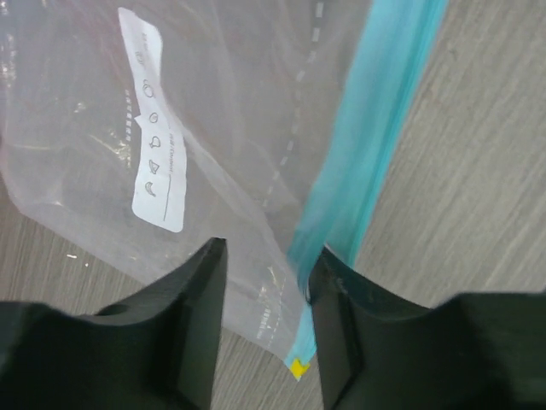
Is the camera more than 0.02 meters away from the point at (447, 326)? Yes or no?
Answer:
Yes
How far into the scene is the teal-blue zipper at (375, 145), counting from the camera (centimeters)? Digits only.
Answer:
21.7
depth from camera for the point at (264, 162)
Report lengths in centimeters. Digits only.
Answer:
23.9
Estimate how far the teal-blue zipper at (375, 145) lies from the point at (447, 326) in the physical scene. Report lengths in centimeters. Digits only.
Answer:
18.9
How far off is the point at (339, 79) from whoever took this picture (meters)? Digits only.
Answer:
0.218
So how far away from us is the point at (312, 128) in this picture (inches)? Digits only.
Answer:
8.9
